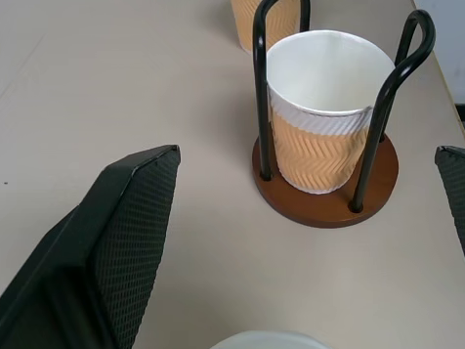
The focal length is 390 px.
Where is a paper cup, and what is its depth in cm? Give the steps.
Location: (326, 75)
Edges: (285, 179), (341, 33)
Size in pixels = √((341 - 285)² + (179 - 33)²) = 156 px
Physical size ≈ 10.0 cm
Distance = focal length × physical size / size in pixels = 390 × 10.0 / 156 = 25.0 cm
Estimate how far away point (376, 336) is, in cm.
21.4
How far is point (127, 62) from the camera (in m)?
0.37
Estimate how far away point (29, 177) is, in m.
0.29
